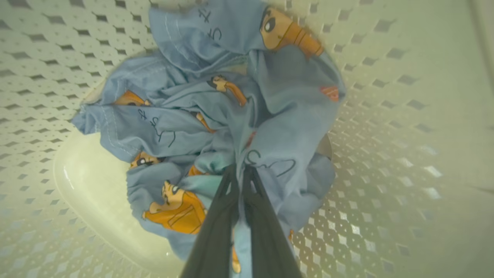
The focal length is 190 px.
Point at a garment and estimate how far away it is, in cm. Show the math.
Pixel: (191, 118)
Edge pixels: (141, 225), (299, 27)
Size in the image = sqrt((299 - 141)**2 + (225 - 27)**2) = 253 px
Actual size ~ 17.8 cm
Distance = focal length * actual size / size in the image = 190 * 17.8 / 253 = 13.4 cm
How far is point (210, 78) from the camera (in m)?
0.140
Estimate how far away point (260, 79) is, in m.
0.118
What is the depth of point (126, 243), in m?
0.206
